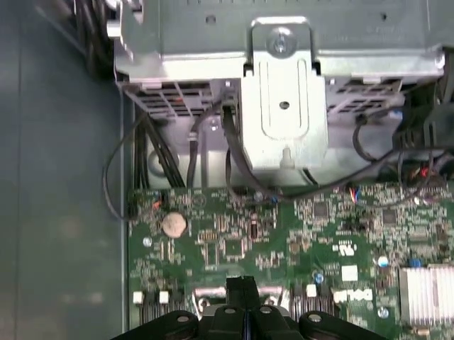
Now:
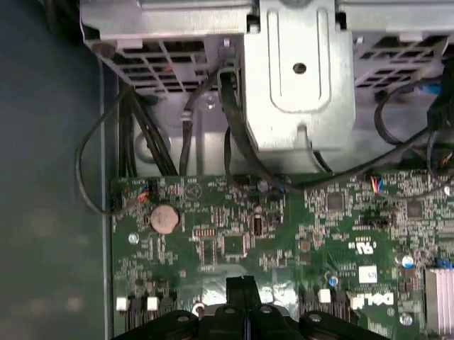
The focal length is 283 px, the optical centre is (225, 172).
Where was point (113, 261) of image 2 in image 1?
[129, 261]
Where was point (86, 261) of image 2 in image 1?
[109, 259]
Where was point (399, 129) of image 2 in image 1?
[376, 147]
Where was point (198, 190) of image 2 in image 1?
[203, 200]
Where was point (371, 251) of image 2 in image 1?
[352, 253]
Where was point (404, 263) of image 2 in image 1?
[380, 263]
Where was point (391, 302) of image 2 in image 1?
[370, 298]
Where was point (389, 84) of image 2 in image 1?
[366, 110]
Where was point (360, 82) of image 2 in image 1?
[341, 108]
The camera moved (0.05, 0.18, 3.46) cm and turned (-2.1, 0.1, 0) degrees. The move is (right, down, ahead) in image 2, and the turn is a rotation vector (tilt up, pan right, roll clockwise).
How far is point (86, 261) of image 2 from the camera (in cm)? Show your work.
Match in image 1: (109, 259)
Lens distortion: small
With the camera's turn undone = (109, 259) rotated by (2.1, -0.1, 0) degrees = (110, 248)
Parallax in x = 110 - 86 = 24 px
Pixels from centre = 110 - 225 = -115 px
Depth = (focal length * move right - pixels from centre * move ahead) / parallax = (283 * 0.05 - (-115) * 3.46) / 24 = (14.15 - (-397.9)) / 24 = 412.05 / 24 = 17.2 cm
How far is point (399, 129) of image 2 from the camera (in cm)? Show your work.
Match in image 1: (376, 147)
Lens distortion: small
With the camera's turn undone = (376, 147) rotated by (2.1, -0.1, 0) degrees = (376, 137)
Parallax in x = 376 - 399 = -23 px
Pixels from centre = 376 - 225 = 151 px
Depth = (focal length * move right - pixels from centre * move ahead) / parallax = (283 * 0.05 - 151 * 3.46) / (-23) = (14.15 - 522.46) / (-23) = -508.31 / (-23) = 22.1 cm
